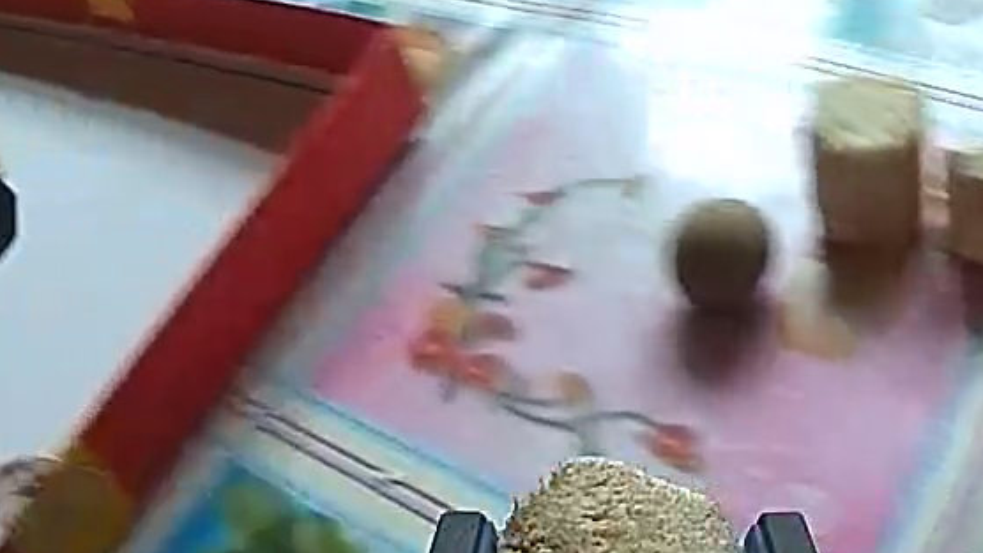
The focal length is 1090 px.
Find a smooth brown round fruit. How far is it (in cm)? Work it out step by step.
Position in the image: (725, 242)
Edges: (721, 198), (721, 311)
Apparent size = 311 − 198 = 113 px
Actual size ≈ 2.3 cm
Distance from the camera = focal length × actual size / apparent size = 1090 × 2.3 / 113 = 22.2 cm
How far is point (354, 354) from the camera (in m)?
0.239
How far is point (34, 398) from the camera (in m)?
0.240
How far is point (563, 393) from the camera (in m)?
0.221
